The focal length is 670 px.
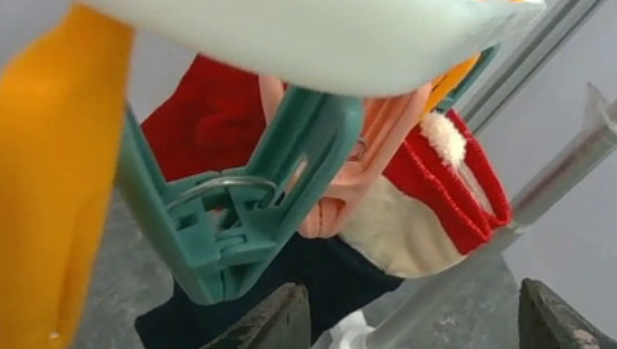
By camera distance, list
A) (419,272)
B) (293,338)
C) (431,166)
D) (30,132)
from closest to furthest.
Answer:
1. (30,132)
2. (293,338)
3. (431,166)
4. (419,272)

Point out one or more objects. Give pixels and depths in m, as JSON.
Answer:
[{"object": "teal clip", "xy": [236, 205], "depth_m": 0.108}]

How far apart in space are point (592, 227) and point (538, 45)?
224 millimetres

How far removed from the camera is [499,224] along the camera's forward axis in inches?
10.58

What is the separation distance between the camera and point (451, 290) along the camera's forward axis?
497mm

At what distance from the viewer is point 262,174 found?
107 millimetres

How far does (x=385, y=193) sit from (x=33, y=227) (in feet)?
0.634

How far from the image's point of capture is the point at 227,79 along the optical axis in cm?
36.5

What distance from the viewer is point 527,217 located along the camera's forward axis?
0.419 meters

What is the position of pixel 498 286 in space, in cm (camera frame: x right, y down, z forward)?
(22.4, 13.2, 76.2)

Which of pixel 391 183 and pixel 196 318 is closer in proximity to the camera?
pixel 391 183

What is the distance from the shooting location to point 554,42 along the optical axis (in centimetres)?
75.7

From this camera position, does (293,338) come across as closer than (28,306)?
No

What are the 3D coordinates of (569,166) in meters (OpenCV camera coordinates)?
(0.156, -0.005, 0.382)

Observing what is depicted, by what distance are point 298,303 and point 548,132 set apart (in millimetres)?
714

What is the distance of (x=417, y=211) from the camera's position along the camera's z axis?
0.812 feet

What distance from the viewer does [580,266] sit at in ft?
2.446
